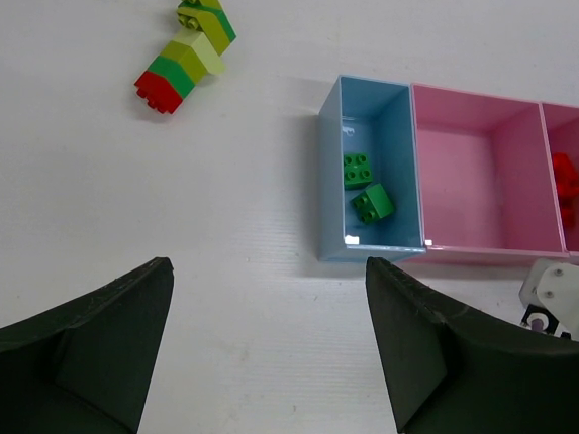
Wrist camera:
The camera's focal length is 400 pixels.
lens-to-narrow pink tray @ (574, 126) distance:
45.4 cm
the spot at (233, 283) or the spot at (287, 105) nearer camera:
the spot at (233, 283)
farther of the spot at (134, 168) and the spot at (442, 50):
the spot at (442, 50)
